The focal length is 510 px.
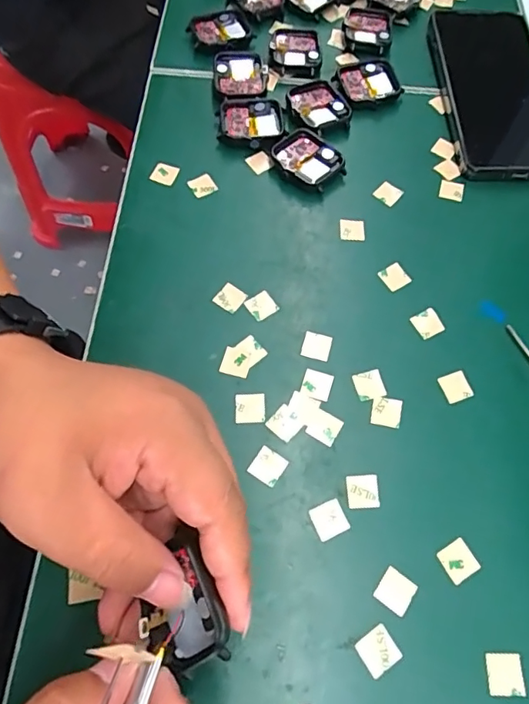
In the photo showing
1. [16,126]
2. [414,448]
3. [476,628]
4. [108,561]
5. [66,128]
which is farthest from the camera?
[66,128]

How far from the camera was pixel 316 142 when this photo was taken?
0.343 meters

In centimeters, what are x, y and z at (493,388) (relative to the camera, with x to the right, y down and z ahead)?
(12.8, 2.0, 28.2)

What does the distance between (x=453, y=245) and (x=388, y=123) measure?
113mm

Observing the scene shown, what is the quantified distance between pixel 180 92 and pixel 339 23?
14.6 cm

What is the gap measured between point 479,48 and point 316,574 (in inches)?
16.24

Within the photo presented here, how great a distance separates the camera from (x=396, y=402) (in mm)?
277

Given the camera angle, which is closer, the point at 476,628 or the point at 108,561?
the point at 108,561

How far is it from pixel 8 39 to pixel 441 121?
0.643 metres

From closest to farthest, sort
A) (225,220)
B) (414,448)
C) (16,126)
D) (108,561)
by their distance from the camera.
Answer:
(108,561), (414,448), (225,220), (16,126)

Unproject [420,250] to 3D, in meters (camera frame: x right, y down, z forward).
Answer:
(0.099, -0.065, 0.318)

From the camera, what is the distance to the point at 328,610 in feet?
0.783

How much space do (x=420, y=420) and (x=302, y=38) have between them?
0.992 ft

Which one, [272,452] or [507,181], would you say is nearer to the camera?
[272,452]

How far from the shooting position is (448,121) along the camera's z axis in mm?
364

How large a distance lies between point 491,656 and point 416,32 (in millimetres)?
431

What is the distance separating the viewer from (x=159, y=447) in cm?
19.2

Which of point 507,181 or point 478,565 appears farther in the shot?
point 507,181

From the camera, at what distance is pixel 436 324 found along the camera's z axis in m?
0.294

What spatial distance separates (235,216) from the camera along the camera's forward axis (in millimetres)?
328

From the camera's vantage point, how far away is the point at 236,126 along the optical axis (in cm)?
34.7

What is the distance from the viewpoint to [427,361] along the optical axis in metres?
0.287

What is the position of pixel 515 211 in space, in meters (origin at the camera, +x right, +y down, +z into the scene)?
(0.168, -0.095, 0.332)
